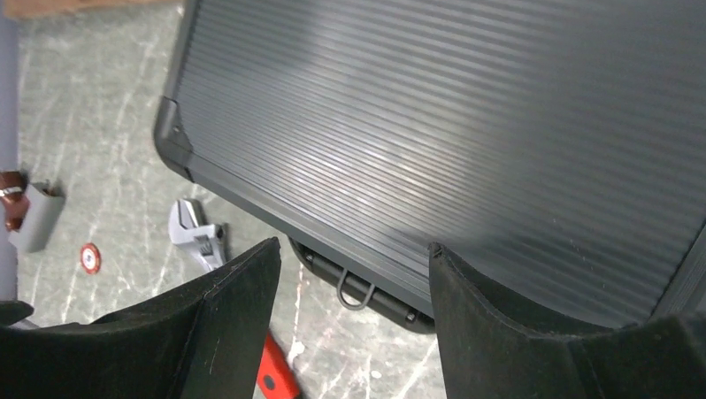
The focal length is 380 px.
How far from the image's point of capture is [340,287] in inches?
11.76

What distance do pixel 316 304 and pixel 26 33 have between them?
55.4 cm

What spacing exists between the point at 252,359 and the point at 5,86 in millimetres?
704

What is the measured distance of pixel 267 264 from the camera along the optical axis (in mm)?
133

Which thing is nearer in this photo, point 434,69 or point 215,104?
point 434,69

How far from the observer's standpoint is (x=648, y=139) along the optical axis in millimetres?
147

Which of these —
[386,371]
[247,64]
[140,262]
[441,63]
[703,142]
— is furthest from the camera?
[140,262]

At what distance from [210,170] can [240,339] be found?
0.550 ft

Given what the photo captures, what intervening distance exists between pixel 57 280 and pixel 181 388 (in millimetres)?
603

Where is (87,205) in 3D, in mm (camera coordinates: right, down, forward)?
(-338, 8, 496)

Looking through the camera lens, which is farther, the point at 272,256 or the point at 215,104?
the point at 215,104

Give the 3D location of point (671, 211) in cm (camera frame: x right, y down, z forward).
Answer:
(12.5, 0.5, 14.4)

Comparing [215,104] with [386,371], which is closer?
[215,104]

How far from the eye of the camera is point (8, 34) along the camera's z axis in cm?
56.3

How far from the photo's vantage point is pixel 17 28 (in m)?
0.545

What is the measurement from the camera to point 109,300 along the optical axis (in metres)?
0.488

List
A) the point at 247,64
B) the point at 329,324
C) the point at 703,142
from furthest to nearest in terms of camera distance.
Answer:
the point at 329,324 → the point at 247,64 → the point at 703,142

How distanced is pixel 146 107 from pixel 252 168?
270 mm

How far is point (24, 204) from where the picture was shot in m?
0.526

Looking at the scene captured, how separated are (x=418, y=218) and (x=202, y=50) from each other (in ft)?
0.588

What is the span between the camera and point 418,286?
0.633 feet

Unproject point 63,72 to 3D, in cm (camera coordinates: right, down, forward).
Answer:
(-37.1, -16.4, 50.1)

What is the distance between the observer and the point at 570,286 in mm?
162
